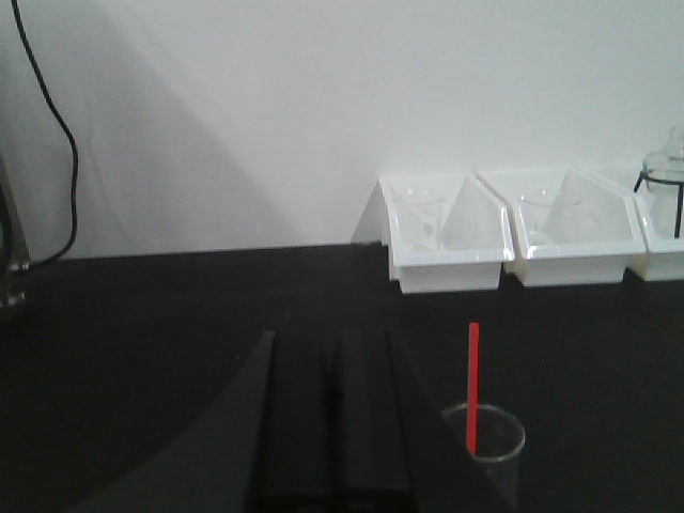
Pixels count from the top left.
distance from the red spoon @ <471, 385> to point <479, 207> is roughly 410 mm
Of point <193, 300> and the red spoon @ <471, 385>, nearest the camera position is the red spoon @ <471, 385>.
Seen from the camera, point <538, 389> lies further off than point <514, 462> by about 170 mm.
As the crow flies, point <67, 207> to point <247, 202> is 296 mm.
